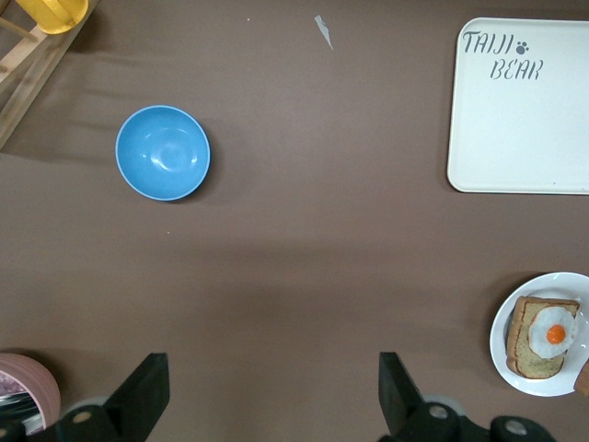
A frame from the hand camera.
Using depth, how far is the fried egg located at x=554, y=333 from pixel x=294, y=63? Report lengths in millimeters. Just the number.

605

So how far away from us is pixel x=526, y=364 in this picture? Report lengths in millimeters. Just the number.

589

I'm wondering how far pixel x=71, y=311 is from pixel x=201, y=424. Report lengths in millimeters. Just the number.

295

The fried egg located at x=554, y=333 is how far from the camera? Report lengths in millimeters. Just the number.

581

how far away is pixel x=71, y=311 from the camera in this shot
Report lengths in millimeters. Just the number.

590

how far apart pixel x=569, y=368 and pixel x=561, y=82
Report lengths in millimeters. Just the number.

478

What's the distance from my viewpoint to pixel x=201, y=424? Report lengths in millimeters. Just the number.

625

How far is pixel x=294, y=63 from me, looking through this camera? Report lengths in millimeters. Just the number.

545

